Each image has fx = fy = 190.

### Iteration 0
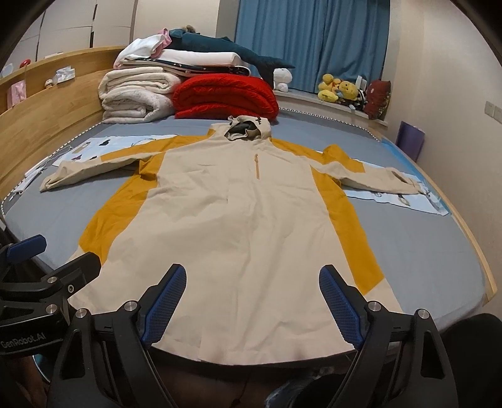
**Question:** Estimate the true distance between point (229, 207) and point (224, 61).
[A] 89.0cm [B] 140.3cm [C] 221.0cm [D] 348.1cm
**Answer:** A

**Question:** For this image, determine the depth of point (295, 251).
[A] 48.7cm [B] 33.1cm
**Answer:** B

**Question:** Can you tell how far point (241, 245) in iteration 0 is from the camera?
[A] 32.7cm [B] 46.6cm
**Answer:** A

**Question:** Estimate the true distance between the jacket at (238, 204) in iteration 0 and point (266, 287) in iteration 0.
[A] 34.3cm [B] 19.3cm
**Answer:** B


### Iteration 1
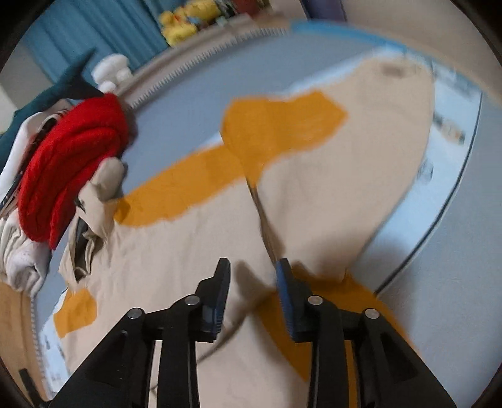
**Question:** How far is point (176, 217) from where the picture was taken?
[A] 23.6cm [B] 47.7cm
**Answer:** A

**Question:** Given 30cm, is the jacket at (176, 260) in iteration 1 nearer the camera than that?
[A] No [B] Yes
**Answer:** B

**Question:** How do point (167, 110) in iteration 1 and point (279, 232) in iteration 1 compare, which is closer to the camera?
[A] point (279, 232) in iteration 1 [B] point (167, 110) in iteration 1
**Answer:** A

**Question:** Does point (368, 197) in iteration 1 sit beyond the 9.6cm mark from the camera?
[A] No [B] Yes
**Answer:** B

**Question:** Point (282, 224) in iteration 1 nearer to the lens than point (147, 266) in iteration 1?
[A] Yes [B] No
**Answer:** A

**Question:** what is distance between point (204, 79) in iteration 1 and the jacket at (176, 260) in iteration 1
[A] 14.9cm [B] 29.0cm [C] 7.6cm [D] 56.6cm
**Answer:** D

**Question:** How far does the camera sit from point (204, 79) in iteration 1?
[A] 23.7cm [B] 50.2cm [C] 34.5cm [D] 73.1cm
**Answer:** B

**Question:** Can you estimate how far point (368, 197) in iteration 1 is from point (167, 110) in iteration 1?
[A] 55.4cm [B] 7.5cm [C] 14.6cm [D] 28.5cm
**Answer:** A

